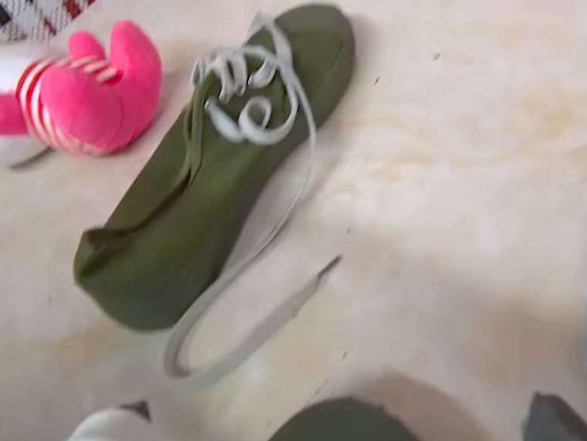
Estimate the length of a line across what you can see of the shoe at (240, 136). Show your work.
Actual span ≈ 25.4 cm
Edge pixels: (126, 326), (320, 4)
Apparent span = √((320 − 126)² + (326 − 4)²) = 376 px
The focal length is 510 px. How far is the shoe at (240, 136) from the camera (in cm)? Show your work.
Distance from the camera = focal length × actual span / apparent span = 510 × 25.4 / 376 = 34.5 cm
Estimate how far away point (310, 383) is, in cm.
25.5
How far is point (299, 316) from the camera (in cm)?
28.0
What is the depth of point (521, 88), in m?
0.348
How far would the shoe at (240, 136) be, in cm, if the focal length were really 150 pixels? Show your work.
Distance from the camera = focal length × actual span / apparent span = 150 × 25.4 / 376 = 10.1 cm
